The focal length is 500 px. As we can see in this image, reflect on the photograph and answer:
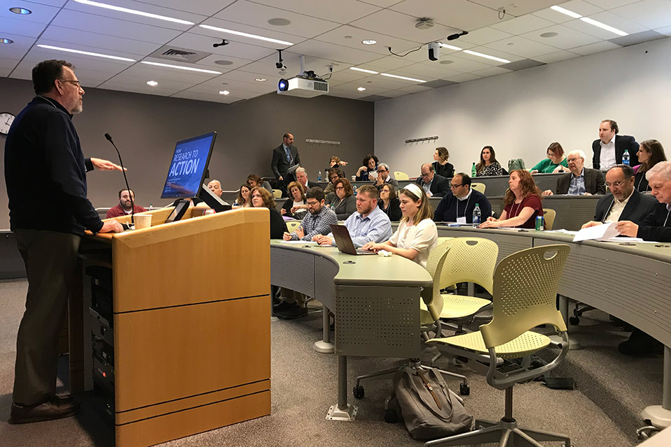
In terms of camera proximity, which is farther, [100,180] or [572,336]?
[100,180]

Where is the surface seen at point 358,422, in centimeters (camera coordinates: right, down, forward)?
(12, 103, 258)

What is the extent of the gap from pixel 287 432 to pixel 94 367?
3.88ft

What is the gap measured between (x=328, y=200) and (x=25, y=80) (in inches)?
219

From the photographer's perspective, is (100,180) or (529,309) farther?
(100,180)

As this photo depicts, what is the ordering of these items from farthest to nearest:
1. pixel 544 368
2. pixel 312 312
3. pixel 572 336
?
pixel 312 312, pixel 572 336, pixel 544 368

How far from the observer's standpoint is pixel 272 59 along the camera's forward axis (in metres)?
7.30

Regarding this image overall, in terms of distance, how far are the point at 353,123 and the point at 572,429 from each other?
10.3 meters

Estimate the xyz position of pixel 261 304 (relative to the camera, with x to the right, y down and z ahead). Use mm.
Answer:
(-388, 428, 2631)

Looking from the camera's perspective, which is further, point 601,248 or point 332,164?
point 332,164

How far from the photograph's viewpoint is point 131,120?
9.44m

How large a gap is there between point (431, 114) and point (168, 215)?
346 inches

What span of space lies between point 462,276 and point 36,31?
5731 millimetres

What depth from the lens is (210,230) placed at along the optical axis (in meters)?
2.47

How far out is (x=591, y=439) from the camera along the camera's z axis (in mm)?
2371

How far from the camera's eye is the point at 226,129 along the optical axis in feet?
34.6

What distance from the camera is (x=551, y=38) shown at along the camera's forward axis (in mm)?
7539

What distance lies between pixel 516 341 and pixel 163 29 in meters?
5.46

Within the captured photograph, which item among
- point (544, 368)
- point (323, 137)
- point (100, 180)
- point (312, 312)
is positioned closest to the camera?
point (544, 368)

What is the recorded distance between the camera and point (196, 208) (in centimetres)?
308

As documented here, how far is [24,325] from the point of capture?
97.2 inches

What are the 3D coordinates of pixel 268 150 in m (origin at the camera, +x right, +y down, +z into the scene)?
(-1.49, -1.61, 11.05)

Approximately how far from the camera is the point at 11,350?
152 inches
